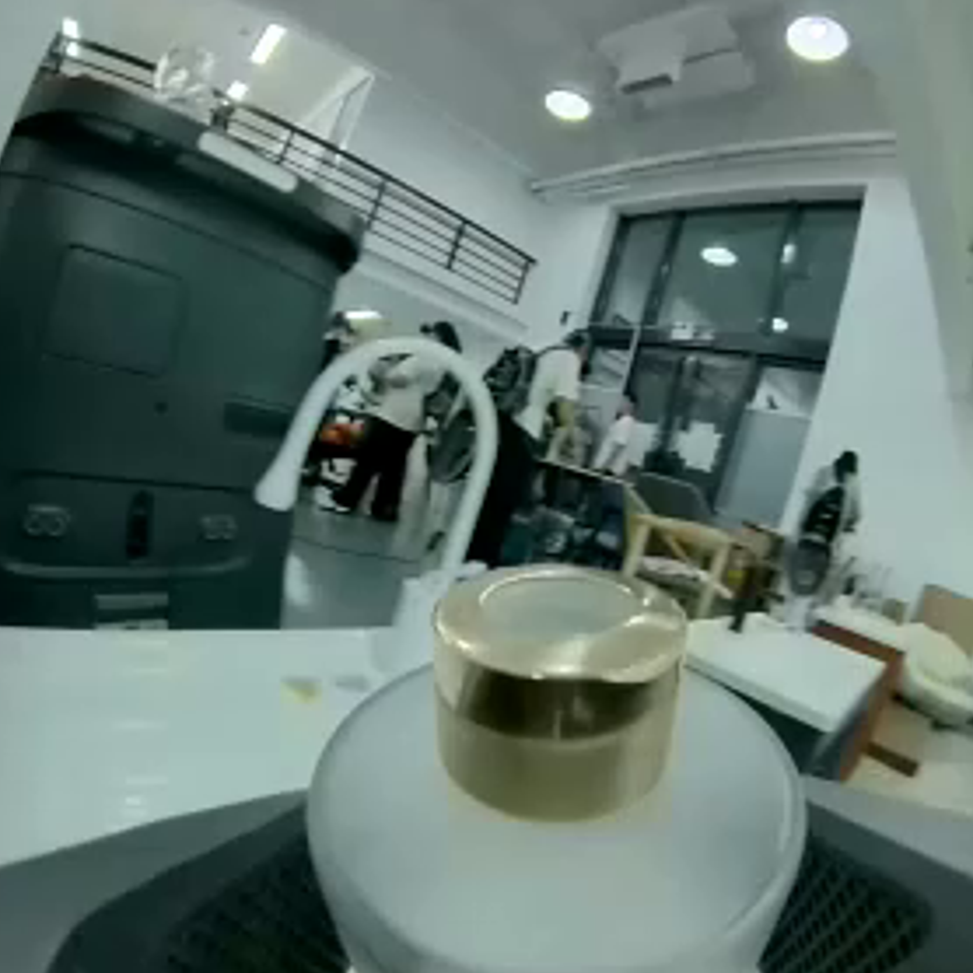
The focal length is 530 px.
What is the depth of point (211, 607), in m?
0.66
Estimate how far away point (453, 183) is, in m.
5.49
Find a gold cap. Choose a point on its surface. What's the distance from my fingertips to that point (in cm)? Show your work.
Where the fingertips would meet: at (590, 775), depth ≈ 11.0 cm
Gold cap: at (561, 687), depth ≈ 6.4 cm
Ahead = object depth - fingertip depth = 6.4 - 11.0 = -4.6 cm
Right of the fingertips ≈ -0.7 cm
Down from the fingertips ≈ -3.4 cm
Distance = sqrt(ahead^2 + right^2 + down^2) = sqrt((-4.6)^2 + (-0.7)^2 + (-3.4)^2) = 5.8 cm
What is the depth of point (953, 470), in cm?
368.2
